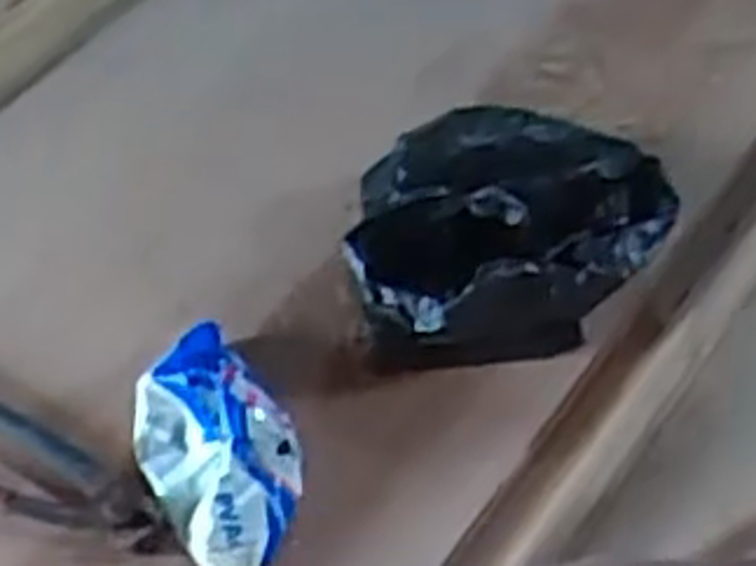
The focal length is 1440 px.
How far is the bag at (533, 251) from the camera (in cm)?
88.4
